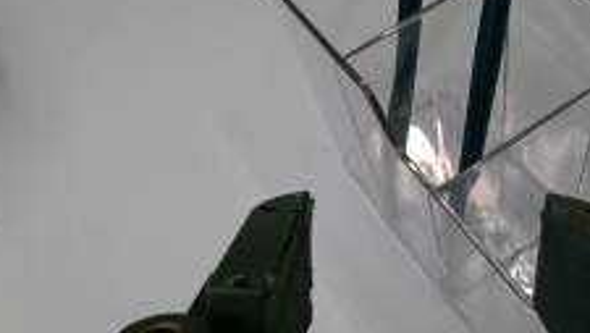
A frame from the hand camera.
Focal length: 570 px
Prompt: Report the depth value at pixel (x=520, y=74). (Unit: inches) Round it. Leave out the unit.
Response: 7

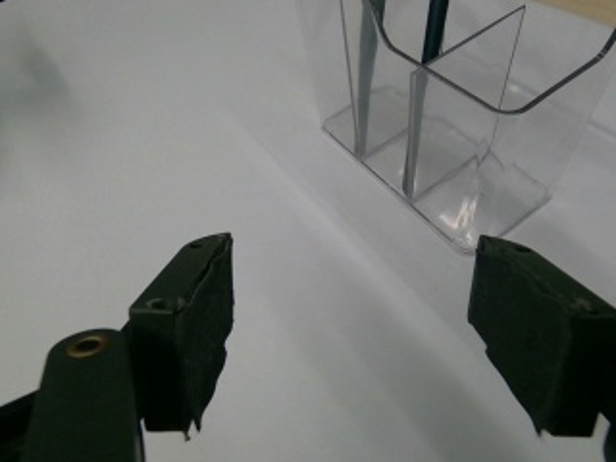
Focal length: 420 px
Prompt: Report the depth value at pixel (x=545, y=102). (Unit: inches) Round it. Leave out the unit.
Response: 5

